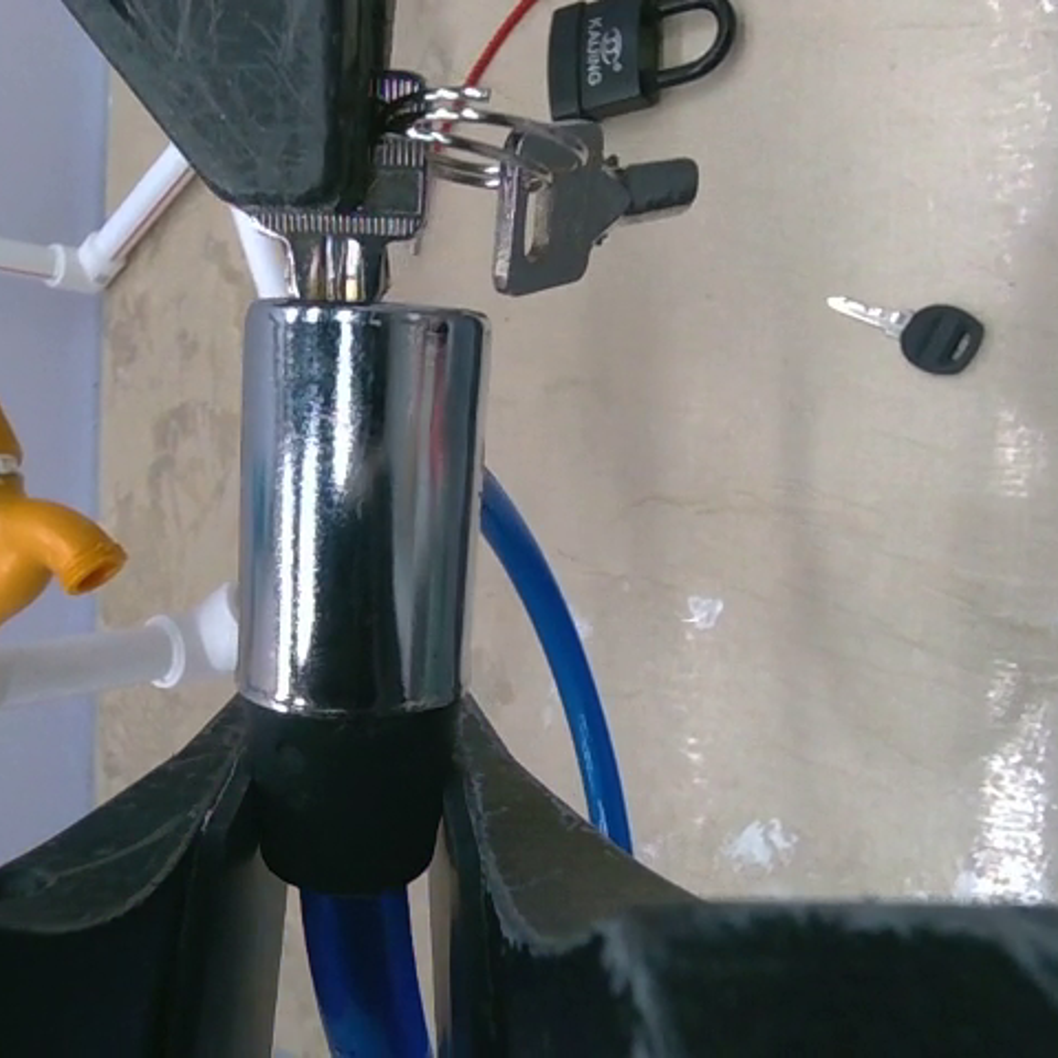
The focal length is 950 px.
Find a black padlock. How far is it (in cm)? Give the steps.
Pixel: (609, 78)
Edges: (549, 60), (724, 60)
Apparent size = 724 - 549 = 175 px
True size ~ 8.3 cm
Depth = focal length * true size / apparent size = 950 * 8.3 / 175 = 45.1 cm
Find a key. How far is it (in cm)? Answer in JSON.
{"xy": [940, 331], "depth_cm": 37.9}
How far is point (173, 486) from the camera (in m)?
0.71
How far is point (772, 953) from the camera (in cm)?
3.2
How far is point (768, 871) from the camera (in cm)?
43.2
